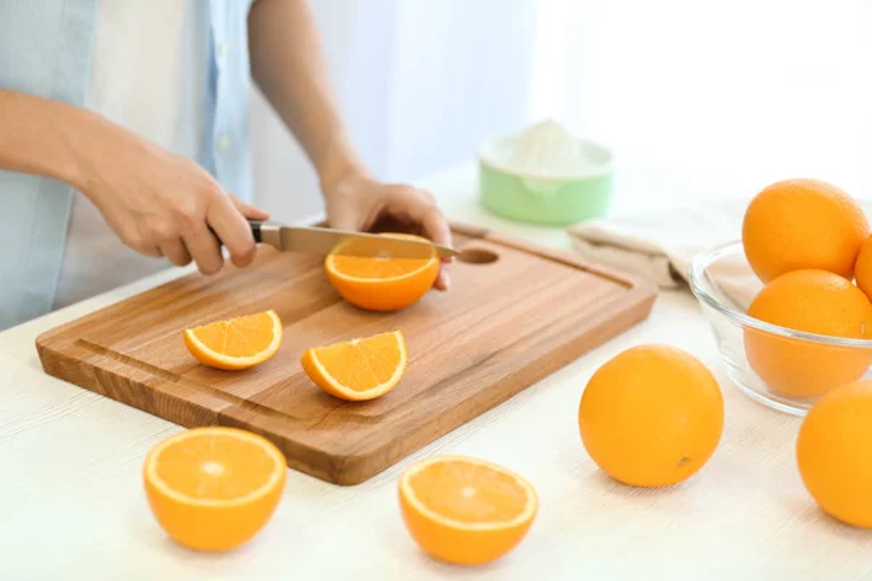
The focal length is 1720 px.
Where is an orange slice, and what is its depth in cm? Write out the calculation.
Position in the image: (214, 485)
Edges: (147, 494), (284, 477)
Apparent span = sqrt((284 - 147)**2 + (494 - 477)**2) = 138 px
Actual span ~ 7.4 cm
Distance = focal length * actual span / apparent span = 1720 * 7.4 / 138 = 92.2 cm
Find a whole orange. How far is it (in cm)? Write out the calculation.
Position in the image: (651, 416)
Edges: (584, 445), (718, 387)
Apparent span = sqrt((718 - 584)**2 + (445 - 387)**2) = 146 px
Actual span ~ 8.3 cm
Distance = focal length * actual span / apparent span = 1720 * 8.3 / 146 = 97.8 cm
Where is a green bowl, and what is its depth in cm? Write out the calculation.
Position in the image: (545, 188)
Edges: (478, 185), (611, 192)
Apparent span = sqrt((611 - 478)**2 + (192 - 185)**2) = 133 px
Actual span ~ 10.9 cm
Distance = focal length * actual span / apparent span = 1720 * 10.9 / 133 = 141.0 cm
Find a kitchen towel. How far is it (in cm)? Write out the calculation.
Position in the image: (672, 246)
Edges: (567, 233), (743, 257)
Apparent span = sqrt((743 - 567)**2 + (257 - 233)**2) = 178 px
Actual span ~ 13.5 cm
Distance = focal length * actual span / apparent span = 1720 * 13.5 / 178 = 130.4 cm
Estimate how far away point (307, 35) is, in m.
1.430
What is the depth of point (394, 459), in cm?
102.2
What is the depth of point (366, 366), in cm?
106.0
